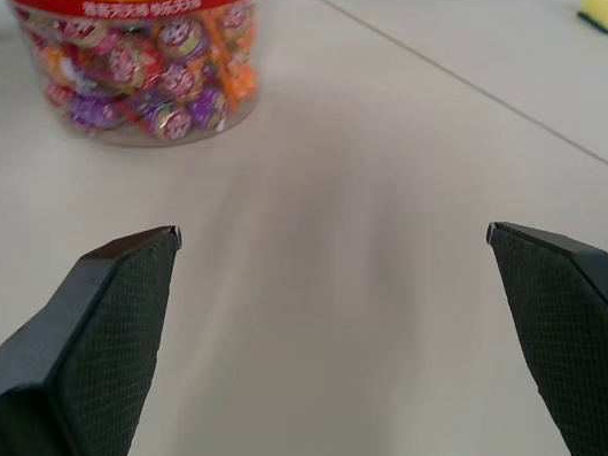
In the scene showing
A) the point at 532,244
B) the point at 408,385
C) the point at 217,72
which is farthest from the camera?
the point at 217,72

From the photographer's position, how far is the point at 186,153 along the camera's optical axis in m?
0.249

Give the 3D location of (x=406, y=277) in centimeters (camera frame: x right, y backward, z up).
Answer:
(4.2, -18.6, -2.0)

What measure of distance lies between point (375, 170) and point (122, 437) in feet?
0.622

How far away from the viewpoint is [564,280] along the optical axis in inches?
2.90

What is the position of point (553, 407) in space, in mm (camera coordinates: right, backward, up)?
(43, -77, -31)

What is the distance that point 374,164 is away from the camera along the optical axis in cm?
24.3

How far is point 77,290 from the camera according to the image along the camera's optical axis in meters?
0.069

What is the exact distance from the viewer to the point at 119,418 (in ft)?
0.236

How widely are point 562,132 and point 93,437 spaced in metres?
0.302

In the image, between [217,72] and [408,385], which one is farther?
[217,72]

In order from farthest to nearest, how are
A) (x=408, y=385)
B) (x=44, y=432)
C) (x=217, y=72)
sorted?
1. (x=217, y=72)
2. (x=408, y=385)
3. (x=44, y=432)

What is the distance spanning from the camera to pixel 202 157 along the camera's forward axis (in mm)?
248

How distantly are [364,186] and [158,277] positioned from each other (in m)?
0.153

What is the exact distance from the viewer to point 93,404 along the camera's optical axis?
64 millimetres

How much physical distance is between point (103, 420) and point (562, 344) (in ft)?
0.239

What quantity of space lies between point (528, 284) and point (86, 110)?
0.220 meters

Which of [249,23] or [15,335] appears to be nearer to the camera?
[15,335]

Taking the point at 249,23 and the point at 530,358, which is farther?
the point at 249,23

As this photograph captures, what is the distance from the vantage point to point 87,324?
0.209 ft

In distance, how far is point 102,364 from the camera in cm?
6.7

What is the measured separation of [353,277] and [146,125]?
0.431ft

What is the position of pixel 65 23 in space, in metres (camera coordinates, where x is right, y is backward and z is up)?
(-0.106, -0.200, 0.091)
